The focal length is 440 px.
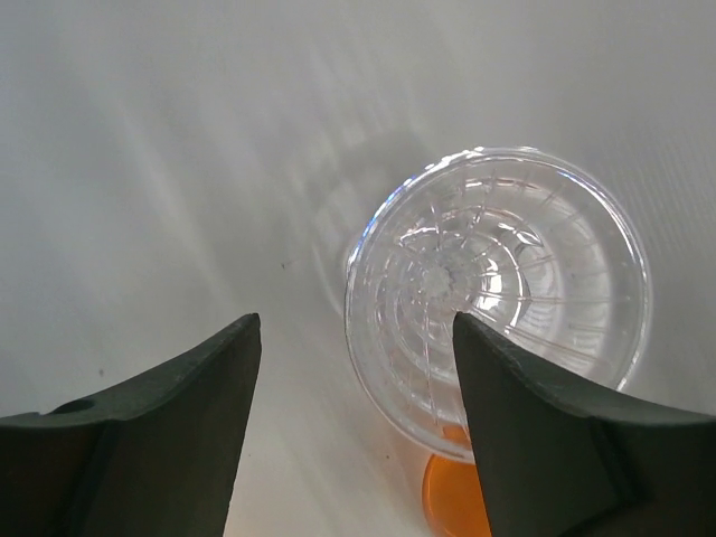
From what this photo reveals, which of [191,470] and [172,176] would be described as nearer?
[191,470]

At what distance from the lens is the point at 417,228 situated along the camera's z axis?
21.6 centimetres

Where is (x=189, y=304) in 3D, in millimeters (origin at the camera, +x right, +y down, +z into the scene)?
(-84, 16, 212)

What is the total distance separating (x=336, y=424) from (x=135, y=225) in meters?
0.139

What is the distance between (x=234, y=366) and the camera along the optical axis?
0.395 feet

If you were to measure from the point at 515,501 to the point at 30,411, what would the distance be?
0.742 feet

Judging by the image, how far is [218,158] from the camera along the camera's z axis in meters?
0.206

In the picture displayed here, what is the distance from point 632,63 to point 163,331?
0.270m

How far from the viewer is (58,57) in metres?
0.196

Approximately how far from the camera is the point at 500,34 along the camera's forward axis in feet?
0.697

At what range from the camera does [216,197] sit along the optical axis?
20.8cm

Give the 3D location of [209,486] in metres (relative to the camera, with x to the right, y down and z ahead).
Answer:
(-0.036, 0.050, 0.102)

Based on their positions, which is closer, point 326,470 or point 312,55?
point 312,55

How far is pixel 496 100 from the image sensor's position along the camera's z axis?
21.5cm

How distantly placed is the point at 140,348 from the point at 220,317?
42 mm

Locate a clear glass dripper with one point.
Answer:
[498, 297]

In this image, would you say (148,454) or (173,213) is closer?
(148,454)

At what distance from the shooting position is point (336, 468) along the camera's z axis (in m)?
0.227
